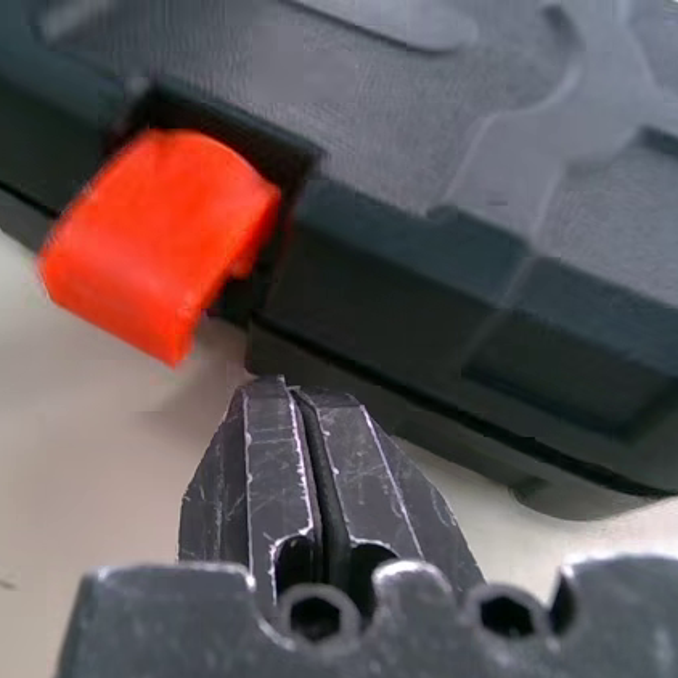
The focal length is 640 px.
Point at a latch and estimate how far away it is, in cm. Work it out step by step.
Pixel: (159, 240)
Edges: (95, 326), (225, 145)
Apparent size = √((225 − 95)² + (326 − 145)²) = 223 px
Real size ≈ 3.6 cm
Distance from the camera = focal length × real size ÷ apparent size = 640 × 3.6 ÷ 223 = 10.3 cm
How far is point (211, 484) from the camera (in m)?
0.071
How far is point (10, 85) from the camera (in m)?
0.112
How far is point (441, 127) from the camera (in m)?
0.105
